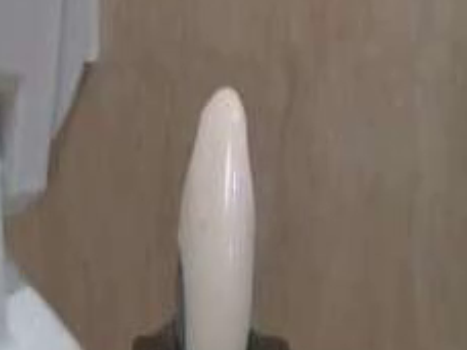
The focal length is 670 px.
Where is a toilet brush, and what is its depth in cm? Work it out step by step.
Location: (214, 240)
Edge pixels: (179, 259), (255, 259)
Apparent span = 255 - 179 = 76 px
Real span ≈ 2.1 cm
Distance = focal length * real span / apparent span = 670 * 2.1 / 76 = 18.5 cm
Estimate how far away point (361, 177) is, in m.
0.447
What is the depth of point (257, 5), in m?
0.488
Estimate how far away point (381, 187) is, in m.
0.439
